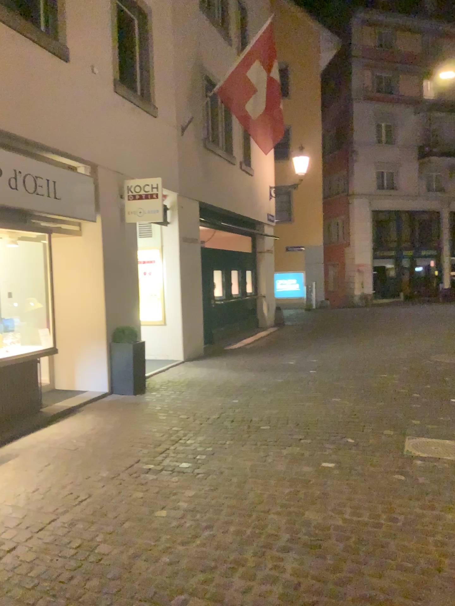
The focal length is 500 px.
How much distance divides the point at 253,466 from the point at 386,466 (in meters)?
1.04

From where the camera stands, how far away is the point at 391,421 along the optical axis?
16.3 feet

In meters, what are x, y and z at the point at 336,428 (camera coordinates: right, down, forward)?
(1.06, 1.28, 4.87)

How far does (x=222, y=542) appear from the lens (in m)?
2.95

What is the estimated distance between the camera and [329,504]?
10.9ft

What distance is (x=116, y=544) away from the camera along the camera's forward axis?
302cm

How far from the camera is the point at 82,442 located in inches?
190

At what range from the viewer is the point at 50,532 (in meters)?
3.21

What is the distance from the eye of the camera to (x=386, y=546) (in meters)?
2.79

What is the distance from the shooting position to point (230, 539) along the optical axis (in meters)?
2.97

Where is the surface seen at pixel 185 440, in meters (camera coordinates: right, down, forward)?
(-0.40, 1.38, 4.82)

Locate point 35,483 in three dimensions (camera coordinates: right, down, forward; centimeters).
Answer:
(-151, 147, 397)

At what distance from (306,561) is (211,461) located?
1.63 metres

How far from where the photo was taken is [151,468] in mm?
4160
